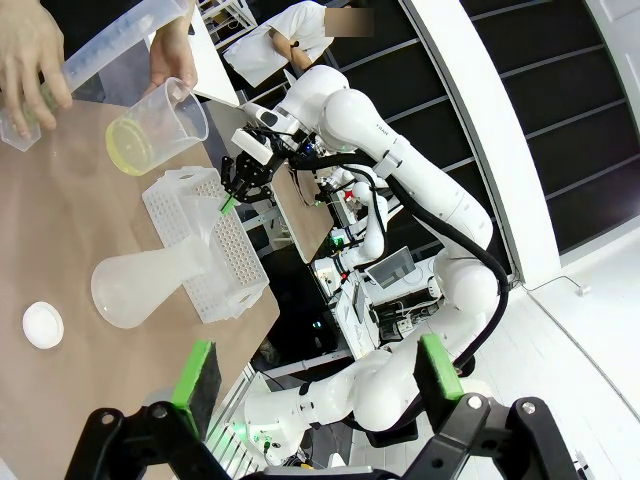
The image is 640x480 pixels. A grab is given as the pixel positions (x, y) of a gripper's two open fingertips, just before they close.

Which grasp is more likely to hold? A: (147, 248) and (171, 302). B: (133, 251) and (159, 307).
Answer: A

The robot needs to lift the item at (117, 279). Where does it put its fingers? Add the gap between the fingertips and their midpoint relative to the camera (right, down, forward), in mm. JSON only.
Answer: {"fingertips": [[162, 239], [186, 291]], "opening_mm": 68, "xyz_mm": [-171, 22, 407]}

